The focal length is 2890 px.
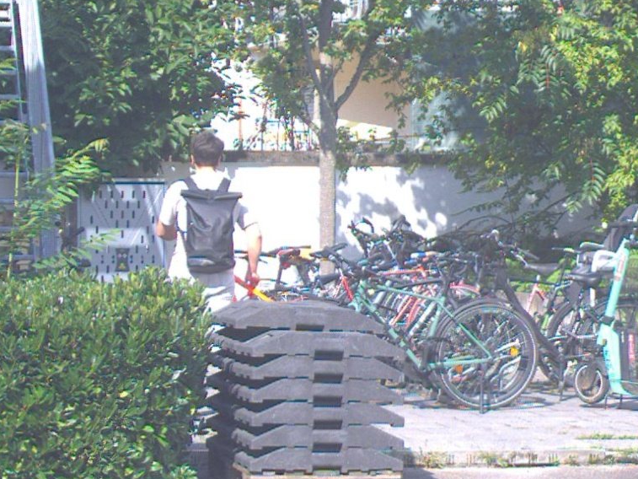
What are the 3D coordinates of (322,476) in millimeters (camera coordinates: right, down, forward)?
(16, 1170, 14420)

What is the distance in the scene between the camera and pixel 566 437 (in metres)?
17.1

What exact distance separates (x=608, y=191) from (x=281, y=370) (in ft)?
32.4

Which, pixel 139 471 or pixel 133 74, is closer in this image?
pixel 139 471

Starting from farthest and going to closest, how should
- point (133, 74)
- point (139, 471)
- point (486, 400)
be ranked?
point (133, 74) → point (486, 400) → point (139, 471)

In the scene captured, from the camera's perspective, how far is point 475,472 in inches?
635

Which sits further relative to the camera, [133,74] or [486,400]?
[133,74]

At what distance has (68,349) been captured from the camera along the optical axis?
45.2 feet

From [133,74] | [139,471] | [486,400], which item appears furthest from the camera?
[133,74]

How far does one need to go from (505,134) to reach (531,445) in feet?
39.3

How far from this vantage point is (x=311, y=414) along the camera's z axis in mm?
14382

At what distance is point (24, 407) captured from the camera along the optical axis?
13.7 meters

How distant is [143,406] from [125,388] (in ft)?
0.47

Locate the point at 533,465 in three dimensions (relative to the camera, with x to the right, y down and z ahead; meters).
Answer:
(1.21, 1.26, 16.28)

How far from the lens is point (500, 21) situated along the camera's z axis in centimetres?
2582

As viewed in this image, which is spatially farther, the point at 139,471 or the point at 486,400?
the point at 486,400

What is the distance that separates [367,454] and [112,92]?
12.1 meters

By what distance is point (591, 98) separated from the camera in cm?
2380

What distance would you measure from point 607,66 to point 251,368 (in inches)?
351

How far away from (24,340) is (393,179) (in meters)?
14.1

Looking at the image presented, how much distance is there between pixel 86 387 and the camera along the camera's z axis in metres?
13.7

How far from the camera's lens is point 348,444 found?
14.4 m

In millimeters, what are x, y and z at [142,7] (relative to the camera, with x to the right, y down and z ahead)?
(-1634, -2129, 26693)
